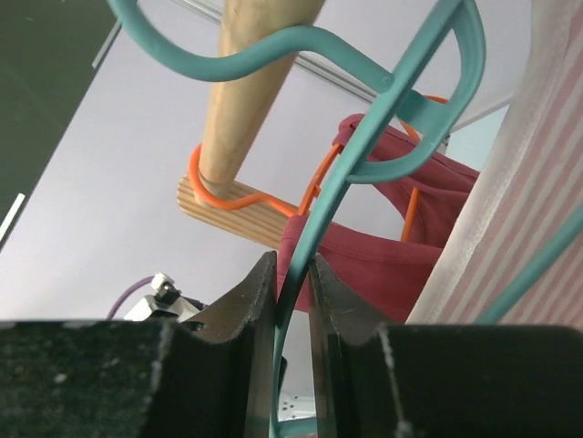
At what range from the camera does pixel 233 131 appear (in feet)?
0.556

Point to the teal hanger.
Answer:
[398, 91]

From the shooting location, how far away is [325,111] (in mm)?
1037

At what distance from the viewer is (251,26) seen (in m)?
0.107

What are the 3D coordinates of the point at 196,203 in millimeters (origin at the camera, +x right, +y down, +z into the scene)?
(-90, -16, 322)

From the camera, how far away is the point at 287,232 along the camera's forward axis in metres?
0.265

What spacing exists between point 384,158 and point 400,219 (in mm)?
785

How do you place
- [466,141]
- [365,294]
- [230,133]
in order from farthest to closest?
[466,141]
[365,294]
[230,133]

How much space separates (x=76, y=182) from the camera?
829mm

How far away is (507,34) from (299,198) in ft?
1.944

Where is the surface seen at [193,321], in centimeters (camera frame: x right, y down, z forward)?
(-2.3, 2.3, 8.0)

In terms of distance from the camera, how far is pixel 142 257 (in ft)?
2.755

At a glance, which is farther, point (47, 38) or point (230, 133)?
point (47, 38)

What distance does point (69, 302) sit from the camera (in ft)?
2.582

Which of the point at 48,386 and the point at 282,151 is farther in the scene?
the point at 282,151

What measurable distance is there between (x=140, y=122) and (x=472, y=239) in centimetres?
92.7

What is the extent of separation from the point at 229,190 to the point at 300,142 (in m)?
0.767

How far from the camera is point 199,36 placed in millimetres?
985
